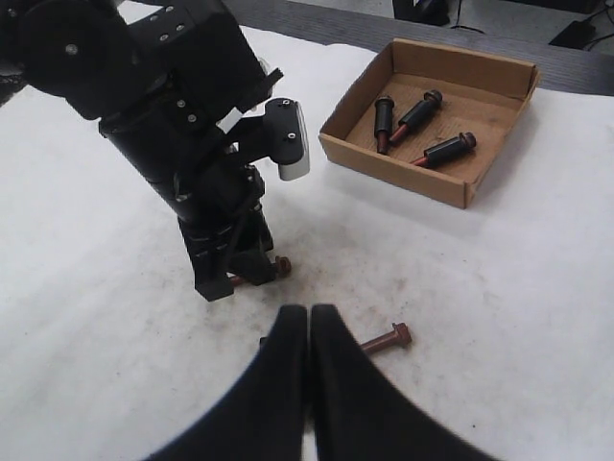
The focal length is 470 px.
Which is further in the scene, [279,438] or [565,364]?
[565,364]

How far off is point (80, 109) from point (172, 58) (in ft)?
0.193

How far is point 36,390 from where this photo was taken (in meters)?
0.426

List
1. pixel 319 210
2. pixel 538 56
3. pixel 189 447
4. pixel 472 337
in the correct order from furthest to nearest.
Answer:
pixel 538 56, pixel 319 210, pixel 472 337, pixel 189 447

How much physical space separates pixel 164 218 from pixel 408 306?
272 millimetres

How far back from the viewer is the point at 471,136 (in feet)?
1.458

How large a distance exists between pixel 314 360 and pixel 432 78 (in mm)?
479

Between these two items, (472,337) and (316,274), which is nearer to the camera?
(472,337)

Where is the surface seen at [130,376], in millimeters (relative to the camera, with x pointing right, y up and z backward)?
(-152, -145, -411)

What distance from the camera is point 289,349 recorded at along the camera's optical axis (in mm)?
93

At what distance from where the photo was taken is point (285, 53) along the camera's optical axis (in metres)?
0.618

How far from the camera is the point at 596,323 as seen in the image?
0.345 metres

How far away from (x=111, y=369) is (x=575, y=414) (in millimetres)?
366

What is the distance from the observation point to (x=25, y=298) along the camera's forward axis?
49.0 cm

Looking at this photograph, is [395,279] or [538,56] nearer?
[395,279]

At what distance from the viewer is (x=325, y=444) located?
0.083 m

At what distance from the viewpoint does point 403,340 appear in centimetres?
36.2

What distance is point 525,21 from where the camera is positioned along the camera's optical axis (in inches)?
63.23

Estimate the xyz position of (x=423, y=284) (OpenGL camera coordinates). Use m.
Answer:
(0.097, -0.063, -0.394)

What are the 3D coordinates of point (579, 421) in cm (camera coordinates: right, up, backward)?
(18.0, -14.0, -31.4)

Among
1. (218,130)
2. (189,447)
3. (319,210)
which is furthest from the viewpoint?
(319,210)

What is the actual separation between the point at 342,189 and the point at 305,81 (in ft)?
0.579

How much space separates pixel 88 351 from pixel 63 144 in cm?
30.8
